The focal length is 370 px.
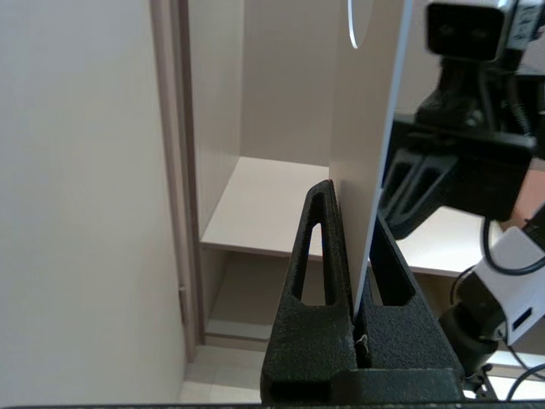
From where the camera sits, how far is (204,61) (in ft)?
2.37

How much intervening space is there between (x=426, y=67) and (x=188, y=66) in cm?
61.9

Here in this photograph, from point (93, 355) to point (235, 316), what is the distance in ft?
1.80

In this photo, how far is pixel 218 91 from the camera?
32.92 inches

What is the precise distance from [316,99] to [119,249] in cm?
69.8

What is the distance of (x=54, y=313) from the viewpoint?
41.0cm

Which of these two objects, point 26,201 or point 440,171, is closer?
point 440,171

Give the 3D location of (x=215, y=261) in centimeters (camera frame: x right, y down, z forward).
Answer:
(-14.9, 15.1, 98.5)

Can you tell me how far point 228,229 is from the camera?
87.3cm

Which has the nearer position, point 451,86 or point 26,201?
point 451,86

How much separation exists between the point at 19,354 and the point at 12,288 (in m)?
0.07

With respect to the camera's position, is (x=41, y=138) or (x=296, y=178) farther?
(x=296, y=178)

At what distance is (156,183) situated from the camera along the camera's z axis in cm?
64.3

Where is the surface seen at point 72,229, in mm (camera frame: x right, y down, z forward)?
(-221, 28, 427)

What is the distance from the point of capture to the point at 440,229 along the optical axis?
3.059 ft

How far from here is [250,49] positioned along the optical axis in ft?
3.24

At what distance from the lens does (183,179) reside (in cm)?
72.8

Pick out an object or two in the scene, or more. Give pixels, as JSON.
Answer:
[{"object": "thin board", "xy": [363, 142]}]
